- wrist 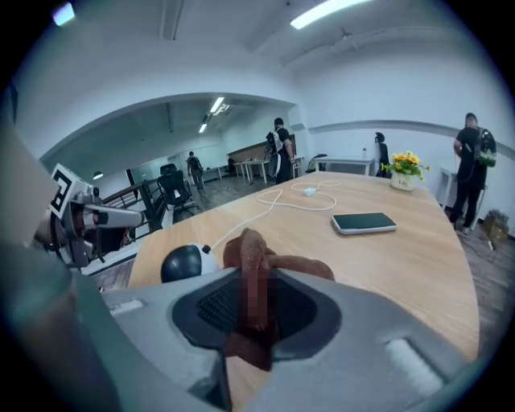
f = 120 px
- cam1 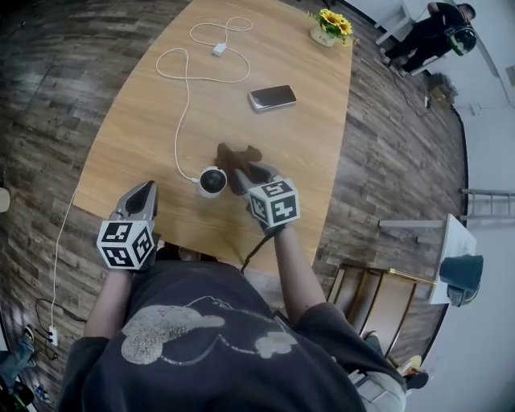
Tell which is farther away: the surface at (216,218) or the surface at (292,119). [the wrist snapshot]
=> the surface at (292,119)
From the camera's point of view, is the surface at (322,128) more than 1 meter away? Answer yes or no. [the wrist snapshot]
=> yes
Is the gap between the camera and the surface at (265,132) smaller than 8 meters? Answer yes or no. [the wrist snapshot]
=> yes
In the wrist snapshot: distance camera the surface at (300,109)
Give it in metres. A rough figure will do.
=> 2.4 meters
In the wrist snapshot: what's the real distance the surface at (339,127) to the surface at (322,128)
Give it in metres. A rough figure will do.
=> 0.4 meters
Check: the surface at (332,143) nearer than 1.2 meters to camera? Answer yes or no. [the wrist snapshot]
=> no
